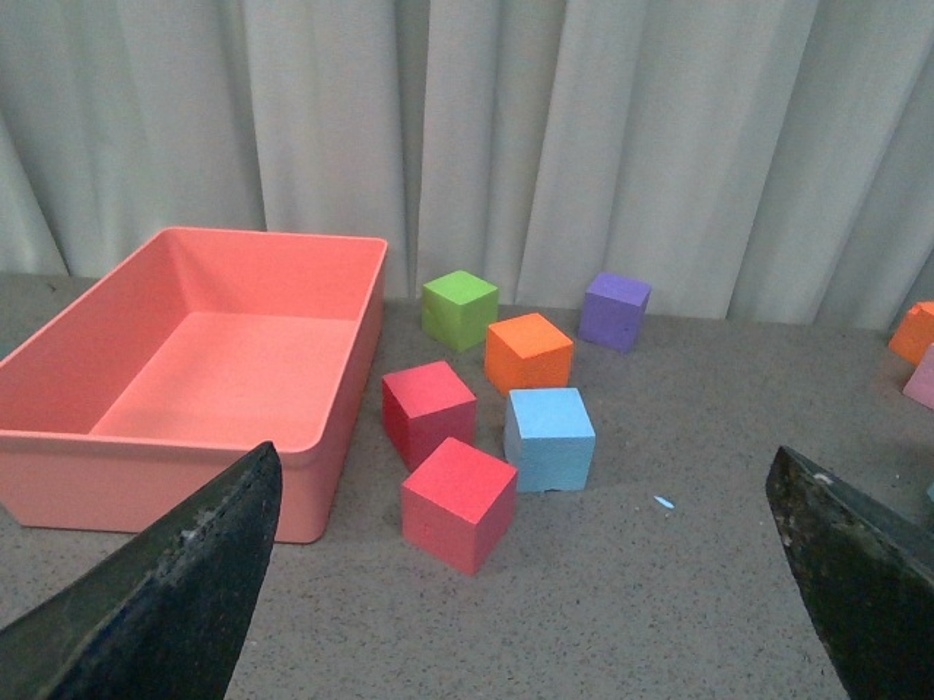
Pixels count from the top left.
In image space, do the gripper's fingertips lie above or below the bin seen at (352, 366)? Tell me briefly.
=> The gripper's fingertips appear below the bin seen at (352, 366) in the 2D image.
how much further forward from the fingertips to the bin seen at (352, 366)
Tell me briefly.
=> Estimated 32.1 cm.
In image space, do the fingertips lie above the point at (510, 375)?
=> No.
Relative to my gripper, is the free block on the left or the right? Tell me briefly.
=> Right, no doubt.
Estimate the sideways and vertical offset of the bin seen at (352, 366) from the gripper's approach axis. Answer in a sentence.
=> It's 9.8 cm left and 16.8 cm down in the gripper's frame.
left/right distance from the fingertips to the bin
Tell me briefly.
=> Approximately 9.8 cm left.
